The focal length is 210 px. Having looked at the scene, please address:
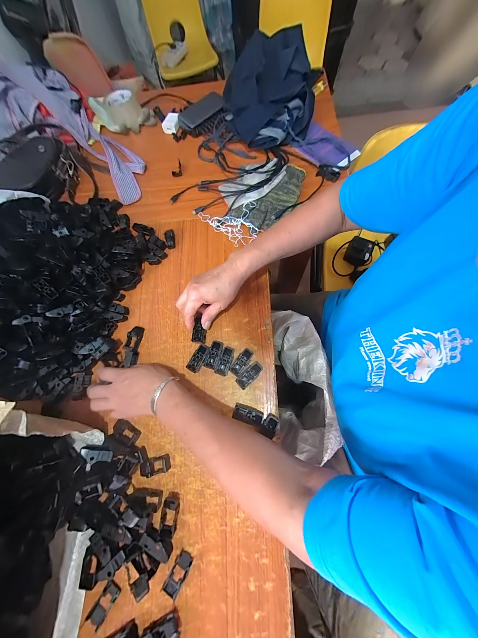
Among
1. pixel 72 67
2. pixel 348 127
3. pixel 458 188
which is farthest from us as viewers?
pixel 348 127

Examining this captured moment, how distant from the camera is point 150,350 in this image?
40.9 cm

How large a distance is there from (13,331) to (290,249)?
0.51 meters

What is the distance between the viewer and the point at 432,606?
12.1cm

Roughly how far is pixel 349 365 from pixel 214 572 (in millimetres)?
360

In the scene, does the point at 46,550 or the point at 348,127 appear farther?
the point at 348,127

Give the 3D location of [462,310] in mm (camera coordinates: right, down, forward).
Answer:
(201, -8, 190)

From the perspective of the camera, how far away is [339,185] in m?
0.34

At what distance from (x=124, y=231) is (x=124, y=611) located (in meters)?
0.65

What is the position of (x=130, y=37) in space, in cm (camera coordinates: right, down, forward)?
(-78.7, -203.8, 152.5)

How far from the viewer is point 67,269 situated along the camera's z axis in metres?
0.42

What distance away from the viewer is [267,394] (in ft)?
1.21

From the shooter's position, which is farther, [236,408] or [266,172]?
[266,172]

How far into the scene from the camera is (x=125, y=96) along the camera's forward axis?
0.59 meters

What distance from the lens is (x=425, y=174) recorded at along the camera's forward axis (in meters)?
0.21

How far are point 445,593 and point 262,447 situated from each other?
0.17 meters

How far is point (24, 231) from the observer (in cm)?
41.1

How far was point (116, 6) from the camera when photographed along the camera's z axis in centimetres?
135.2

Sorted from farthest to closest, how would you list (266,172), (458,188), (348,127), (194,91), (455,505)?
(348,127) > (194,91) > (266,172) > (458,188) > (455,505)

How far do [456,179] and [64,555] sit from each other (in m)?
0.68

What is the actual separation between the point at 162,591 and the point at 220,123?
93.5cm

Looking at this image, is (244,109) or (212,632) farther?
(244,109)

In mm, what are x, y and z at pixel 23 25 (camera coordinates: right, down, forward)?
(-844, -1149, 825)
